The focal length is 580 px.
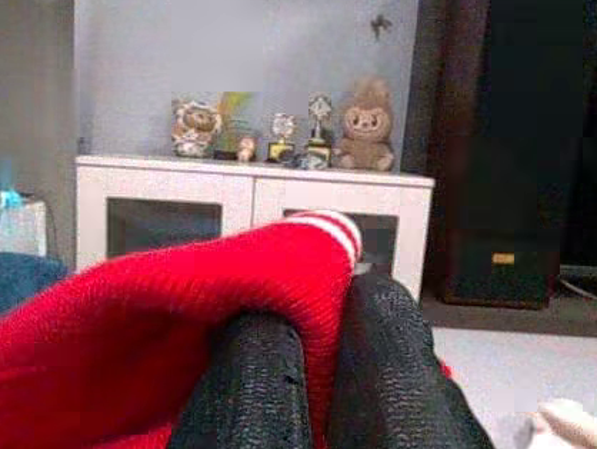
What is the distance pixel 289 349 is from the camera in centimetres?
7.0

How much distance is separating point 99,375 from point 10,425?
0.02 metres

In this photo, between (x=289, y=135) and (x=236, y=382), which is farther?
(x=289, y=135)

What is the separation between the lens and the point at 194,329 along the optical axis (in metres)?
0.09

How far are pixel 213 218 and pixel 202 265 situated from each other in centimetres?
106.2

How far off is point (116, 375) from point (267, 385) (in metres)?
0.04

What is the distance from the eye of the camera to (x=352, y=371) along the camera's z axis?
0.241 feet

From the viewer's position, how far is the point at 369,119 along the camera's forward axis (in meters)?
1.38

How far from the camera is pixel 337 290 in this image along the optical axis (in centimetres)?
8.4

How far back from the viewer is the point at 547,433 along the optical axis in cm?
44.9

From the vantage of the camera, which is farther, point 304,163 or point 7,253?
point 304,163

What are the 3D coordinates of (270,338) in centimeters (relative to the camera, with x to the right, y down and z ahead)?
(-0.4, 1.4, 7.2)

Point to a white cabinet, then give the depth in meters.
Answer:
(249, 210), 1.131 meters

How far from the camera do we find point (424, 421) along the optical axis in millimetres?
61

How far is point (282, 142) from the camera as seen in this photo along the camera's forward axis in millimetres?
1393

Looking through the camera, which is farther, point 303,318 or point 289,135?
point 289,135

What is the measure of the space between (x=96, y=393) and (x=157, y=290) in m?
0.03

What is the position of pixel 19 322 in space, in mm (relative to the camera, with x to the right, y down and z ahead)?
(-43, 15, 86)
